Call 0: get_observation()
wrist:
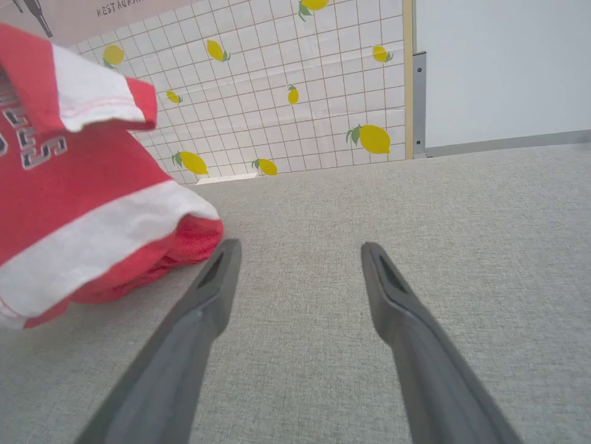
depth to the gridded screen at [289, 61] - 76.6 centimetres
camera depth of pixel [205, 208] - 25.3 centimetres
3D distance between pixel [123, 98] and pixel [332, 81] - 67.6 centimetres
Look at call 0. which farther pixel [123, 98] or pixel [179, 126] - pixel [179, 126]
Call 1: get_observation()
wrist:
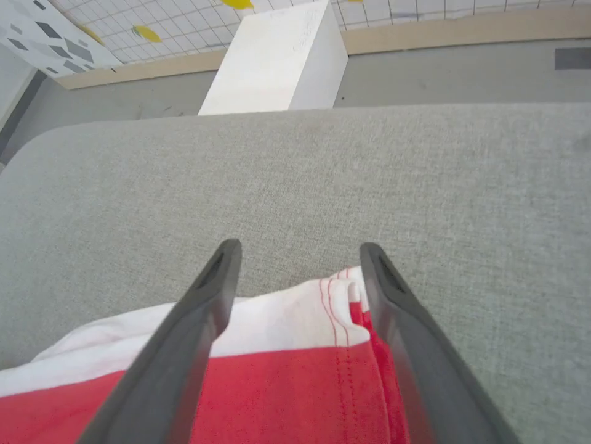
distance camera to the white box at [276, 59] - 58.7 centimetres
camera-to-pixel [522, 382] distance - 11.7 centimetres
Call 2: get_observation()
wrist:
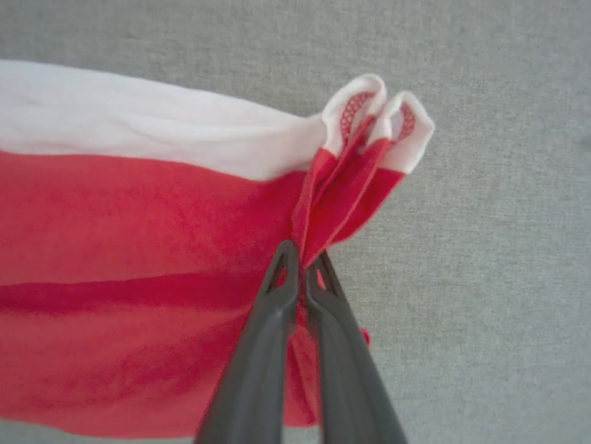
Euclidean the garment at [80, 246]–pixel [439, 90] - 16.3 centimetres
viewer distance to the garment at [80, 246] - 11.5 centimetres
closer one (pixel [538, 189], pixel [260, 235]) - pixel [260, 235]
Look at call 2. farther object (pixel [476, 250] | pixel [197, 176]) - pixel [476, 250]
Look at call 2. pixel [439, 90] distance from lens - 13.5 centimetres
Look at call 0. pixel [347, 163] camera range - 89.4 centimetres
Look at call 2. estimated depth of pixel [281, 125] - 11.6 centimetres
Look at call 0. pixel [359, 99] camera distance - 78.6 centimetres
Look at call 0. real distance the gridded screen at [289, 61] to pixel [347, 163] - 31.3 centimetres
